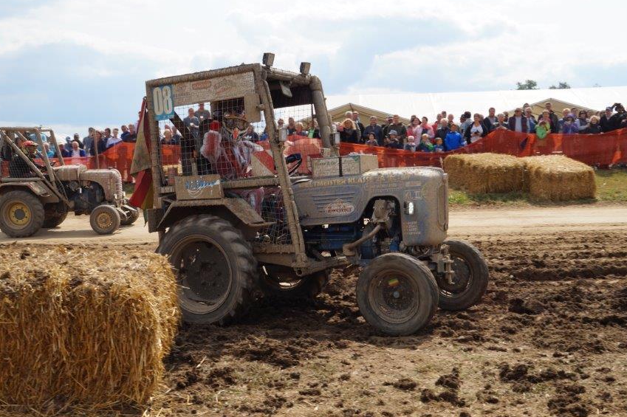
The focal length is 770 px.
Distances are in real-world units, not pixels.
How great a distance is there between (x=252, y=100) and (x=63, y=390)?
131 inches

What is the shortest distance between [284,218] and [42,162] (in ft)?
32.1

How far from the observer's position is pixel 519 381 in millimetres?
5722

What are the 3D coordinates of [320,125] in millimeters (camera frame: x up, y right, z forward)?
(906, 73, 8513)

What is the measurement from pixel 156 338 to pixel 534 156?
48.8ft

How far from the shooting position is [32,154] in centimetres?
1589

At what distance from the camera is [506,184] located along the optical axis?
17.9 meters

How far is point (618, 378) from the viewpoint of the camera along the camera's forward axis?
573 cm

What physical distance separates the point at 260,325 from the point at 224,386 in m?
1.82

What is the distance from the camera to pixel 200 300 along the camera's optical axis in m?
7.87

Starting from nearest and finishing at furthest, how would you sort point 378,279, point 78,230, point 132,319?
point 132,319 < point 378,279 < point 78,230

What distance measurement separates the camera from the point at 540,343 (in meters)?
6.74

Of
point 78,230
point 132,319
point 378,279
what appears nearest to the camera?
point 132,319

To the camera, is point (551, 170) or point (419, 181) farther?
point (551, 170)

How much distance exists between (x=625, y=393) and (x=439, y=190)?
2.70 meters

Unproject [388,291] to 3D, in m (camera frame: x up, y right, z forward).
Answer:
(-0.77, 0.70, 7.20)

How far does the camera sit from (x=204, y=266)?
7926 mm

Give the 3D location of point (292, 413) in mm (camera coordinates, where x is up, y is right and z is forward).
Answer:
(-1402, -146, 5264)

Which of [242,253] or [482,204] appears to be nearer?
[242,253]

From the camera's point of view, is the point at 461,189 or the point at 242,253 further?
the point at 461,189

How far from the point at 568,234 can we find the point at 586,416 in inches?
305

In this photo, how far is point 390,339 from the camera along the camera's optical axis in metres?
6.95

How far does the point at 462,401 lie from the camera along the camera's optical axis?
538cm
